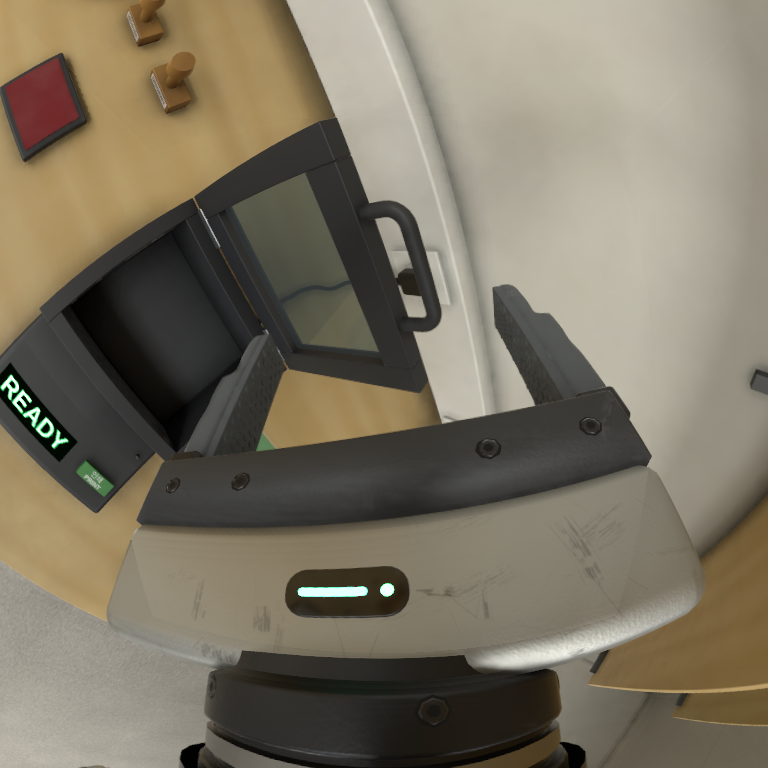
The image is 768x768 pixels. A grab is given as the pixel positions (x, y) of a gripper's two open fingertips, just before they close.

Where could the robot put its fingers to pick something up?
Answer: [[156, 70], [195, 82]]

